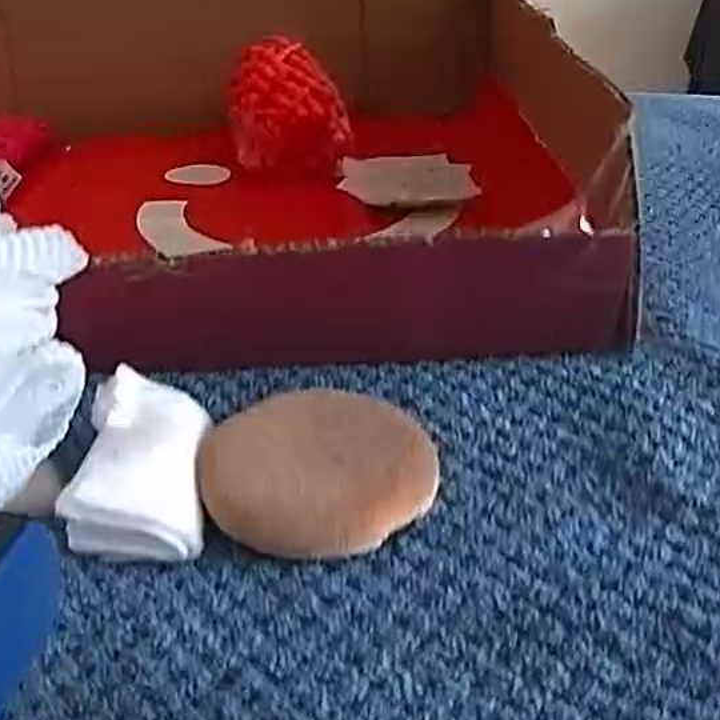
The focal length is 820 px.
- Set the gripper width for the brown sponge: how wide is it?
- 5.4 centimeters
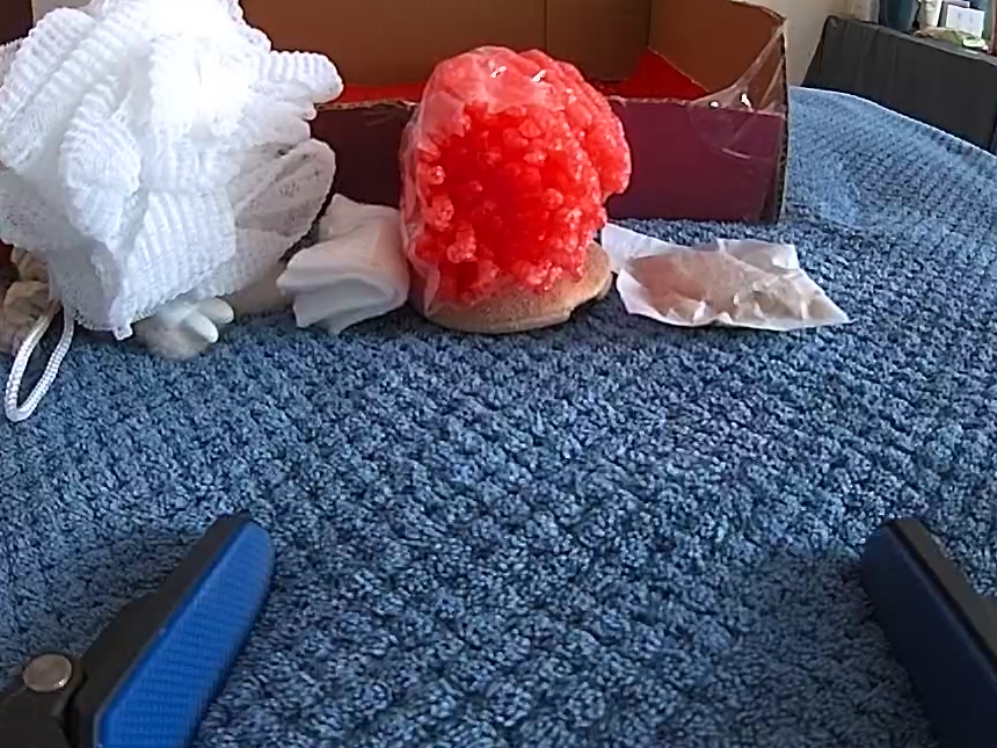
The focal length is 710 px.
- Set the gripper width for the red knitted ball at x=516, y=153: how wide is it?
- 5.1 centimeters
